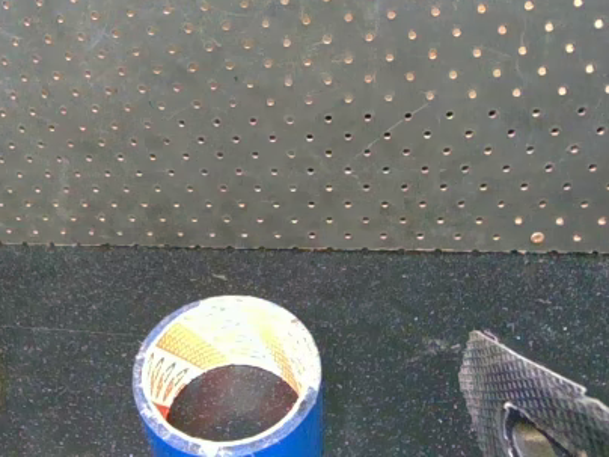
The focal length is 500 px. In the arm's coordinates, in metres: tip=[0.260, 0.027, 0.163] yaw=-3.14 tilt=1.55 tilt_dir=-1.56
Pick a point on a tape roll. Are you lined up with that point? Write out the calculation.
Tape roll: pixel (228, 376)
Spot straight below the gripper: below the picture
Error right in the picture ≈ -0.021 m
Error up in the picture ≈ 0.123 m
Picture right, in the arm's axes = (cos(yaw), sin(yaw)) = (cos(-3.14), sin(-3.14)) = (-1.000, -0.002)
Picture up, in the arm's axes = (-sin(yaw), cos(yaw)) = (0.002, -1.000)
Move = error right * picture right + error up * picture up = -0.021 * (-1.000, -0.002) + 0.123 * (0.002, -1.000) = (0.021, -0.123) m
Target = tip + move = (0.260, 0.027) + (0.021, -0.123) = (0.281, -0.096) m
Length of the move = sqrt(0.021^2 + (-0.123)^2) = 0.125 m
Lined up (within 0.02 m)? 0.125 >= 0.02, so no
